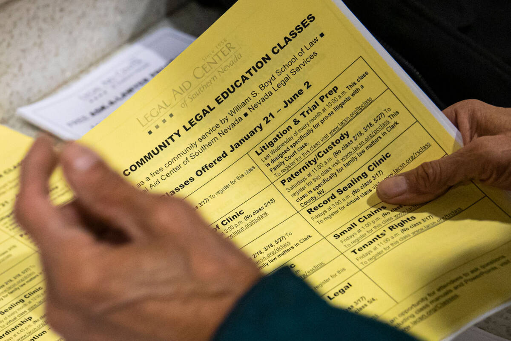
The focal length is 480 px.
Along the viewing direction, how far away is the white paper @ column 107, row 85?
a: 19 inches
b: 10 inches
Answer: a
